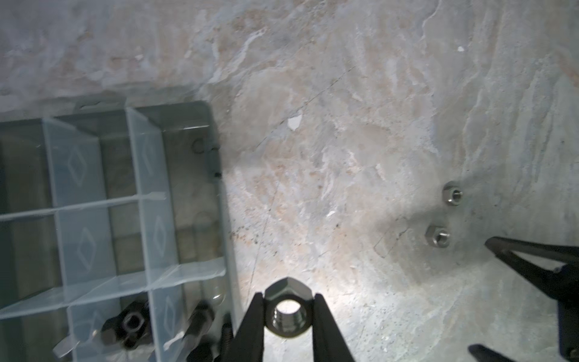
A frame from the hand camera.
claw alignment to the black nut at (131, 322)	left 152 mm, then down 117 mm
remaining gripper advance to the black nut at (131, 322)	64 mm
